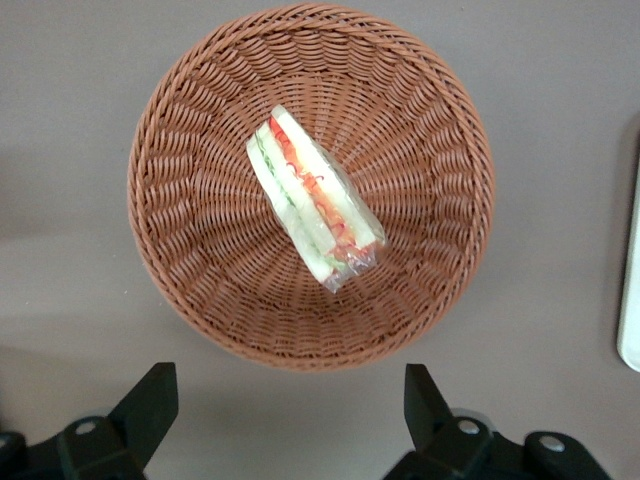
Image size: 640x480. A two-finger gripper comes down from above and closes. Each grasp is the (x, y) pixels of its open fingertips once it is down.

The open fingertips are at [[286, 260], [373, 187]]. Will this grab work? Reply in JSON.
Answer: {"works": true}

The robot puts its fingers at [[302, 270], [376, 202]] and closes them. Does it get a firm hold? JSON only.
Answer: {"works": true}

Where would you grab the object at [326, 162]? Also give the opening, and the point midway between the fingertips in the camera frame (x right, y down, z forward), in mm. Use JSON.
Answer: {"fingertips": [[277, 253], [376, 188]], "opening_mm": 80, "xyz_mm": [2, -16, 264]}

